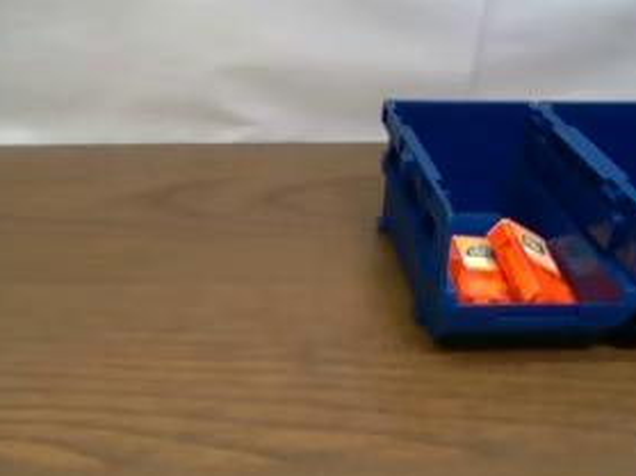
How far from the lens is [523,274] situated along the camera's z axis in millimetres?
411

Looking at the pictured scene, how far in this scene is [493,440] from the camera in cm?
34.3

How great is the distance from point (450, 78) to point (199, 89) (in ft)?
0.648

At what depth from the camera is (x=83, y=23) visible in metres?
0.544

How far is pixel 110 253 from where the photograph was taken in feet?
1.482

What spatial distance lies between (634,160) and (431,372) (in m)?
0.238

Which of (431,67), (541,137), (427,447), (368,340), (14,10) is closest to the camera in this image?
(427,447)

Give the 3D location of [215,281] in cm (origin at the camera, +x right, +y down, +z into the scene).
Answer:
(-6.2, 2.6, 43.5)

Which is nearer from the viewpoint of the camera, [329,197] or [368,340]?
[368,340]

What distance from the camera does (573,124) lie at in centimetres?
50.6

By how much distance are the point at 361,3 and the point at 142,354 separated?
326mm

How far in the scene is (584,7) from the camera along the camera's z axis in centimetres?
59.2

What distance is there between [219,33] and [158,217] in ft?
0.521

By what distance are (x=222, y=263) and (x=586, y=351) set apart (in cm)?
20.9

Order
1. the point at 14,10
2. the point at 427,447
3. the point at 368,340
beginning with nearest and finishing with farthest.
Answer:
1. the point at 427,447
2. the point at 368,340
3. the point at 14,10

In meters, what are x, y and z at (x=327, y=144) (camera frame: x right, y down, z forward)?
(0.005, -0.077, 0.621)

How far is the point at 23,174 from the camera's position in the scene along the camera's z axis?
1.769 ft

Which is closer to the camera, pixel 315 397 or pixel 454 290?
pixel 315 397

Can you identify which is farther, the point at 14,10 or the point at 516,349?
the point at 14,10

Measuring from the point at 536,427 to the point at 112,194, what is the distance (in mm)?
321

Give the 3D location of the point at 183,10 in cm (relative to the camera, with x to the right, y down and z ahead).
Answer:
(-10.1, -17.0, 54.9)

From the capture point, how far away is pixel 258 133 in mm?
608

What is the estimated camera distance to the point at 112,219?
1.606 ft
